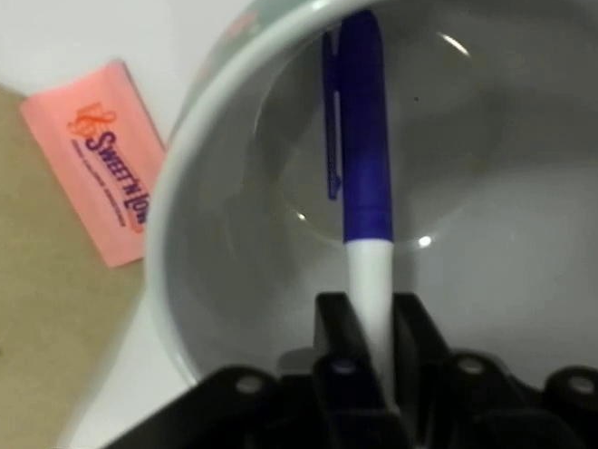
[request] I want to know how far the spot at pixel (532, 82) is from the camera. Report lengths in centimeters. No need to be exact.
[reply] Estimated at 19 cm.
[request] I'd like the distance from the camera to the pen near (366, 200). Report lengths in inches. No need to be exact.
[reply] Maybe 7 in.
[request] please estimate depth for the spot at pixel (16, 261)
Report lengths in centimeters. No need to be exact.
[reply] I'd say 22 cm.
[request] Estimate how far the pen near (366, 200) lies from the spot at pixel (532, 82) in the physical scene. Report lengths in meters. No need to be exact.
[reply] Around 0.06 m.
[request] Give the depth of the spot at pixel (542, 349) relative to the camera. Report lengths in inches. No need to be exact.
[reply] 7 in from the camera.
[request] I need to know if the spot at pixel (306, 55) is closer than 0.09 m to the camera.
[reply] Nope.
